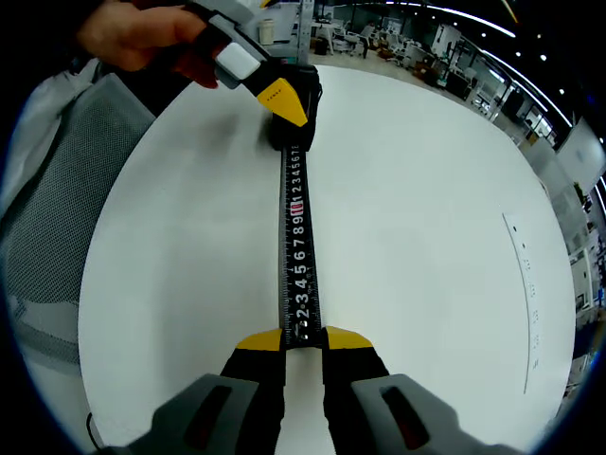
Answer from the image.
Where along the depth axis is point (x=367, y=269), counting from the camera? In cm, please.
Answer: 15.2cm
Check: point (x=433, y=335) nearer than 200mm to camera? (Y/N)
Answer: Y
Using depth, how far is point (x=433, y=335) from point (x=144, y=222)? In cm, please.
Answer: 29.0cm
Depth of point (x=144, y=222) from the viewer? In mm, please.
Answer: 154mm
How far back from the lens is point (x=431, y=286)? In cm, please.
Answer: 14.9cm
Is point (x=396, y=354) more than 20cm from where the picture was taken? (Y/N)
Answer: N
